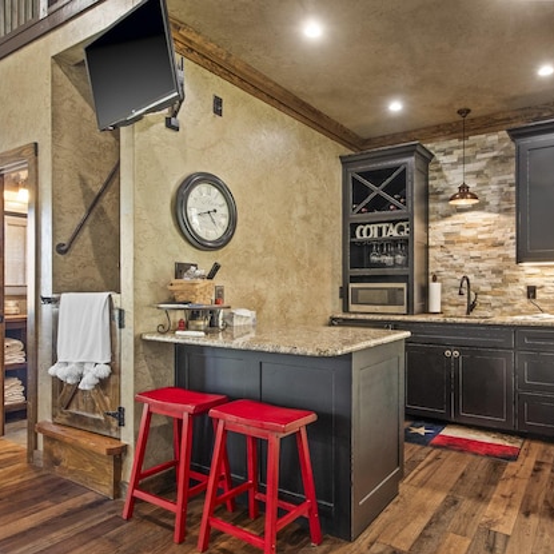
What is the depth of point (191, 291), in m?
2.68
